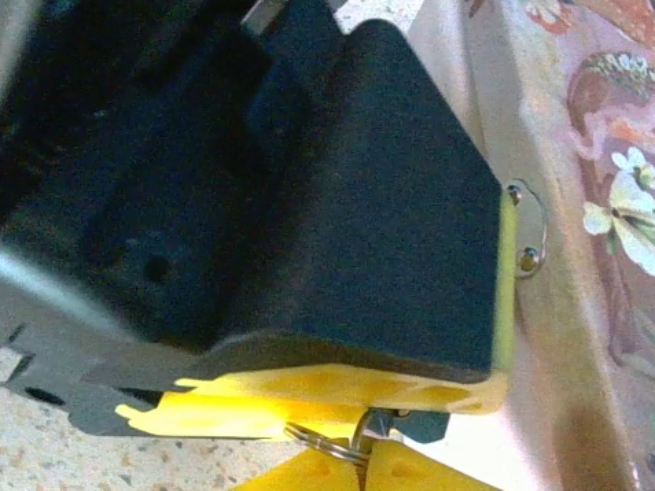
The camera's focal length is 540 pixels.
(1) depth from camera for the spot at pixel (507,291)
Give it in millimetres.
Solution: I'd say 74 mm.
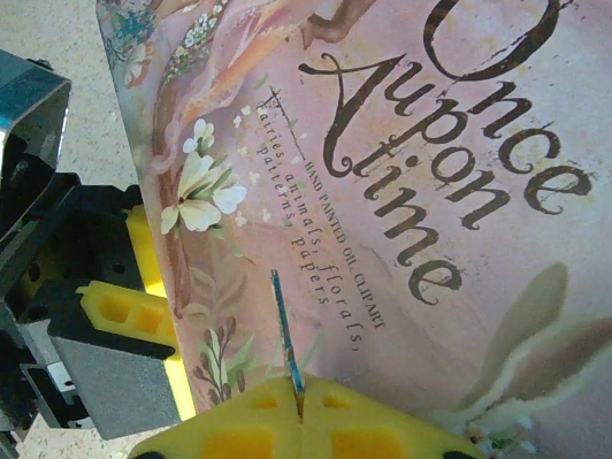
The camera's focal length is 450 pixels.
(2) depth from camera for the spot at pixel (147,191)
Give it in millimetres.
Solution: I'd say 148 mm.
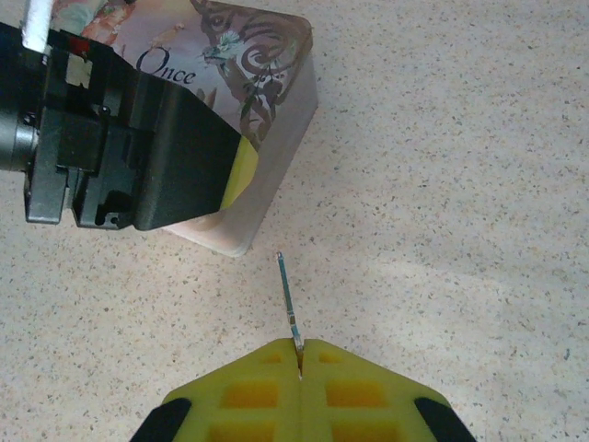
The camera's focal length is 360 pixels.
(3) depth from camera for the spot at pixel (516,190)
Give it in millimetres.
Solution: I'd say 284 mm.
